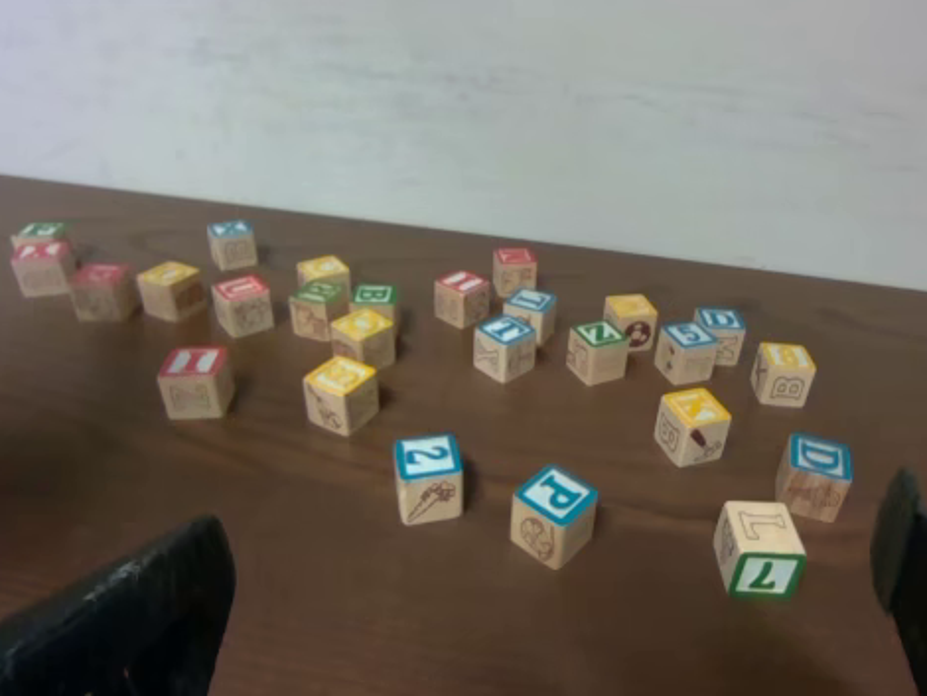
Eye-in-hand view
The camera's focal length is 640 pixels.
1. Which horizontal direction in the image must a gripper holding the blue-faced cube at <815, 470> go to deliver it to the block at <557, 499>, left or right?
left
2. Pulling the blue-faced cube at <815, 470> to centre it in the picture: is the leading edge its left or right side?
left
